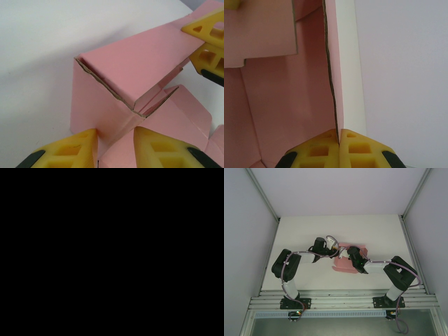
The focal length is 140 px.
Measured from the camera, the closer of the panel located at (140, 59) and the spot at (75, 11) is the panel located at (140, 59).
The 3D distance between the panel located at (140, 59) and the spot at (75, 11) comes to 22.0 cm.
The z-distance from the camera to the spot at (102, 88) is 6.9 cm.
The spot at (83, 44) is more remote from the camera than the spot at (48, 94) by 5.9 cm.
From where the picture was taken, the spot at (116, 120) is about 7.1 cm away.
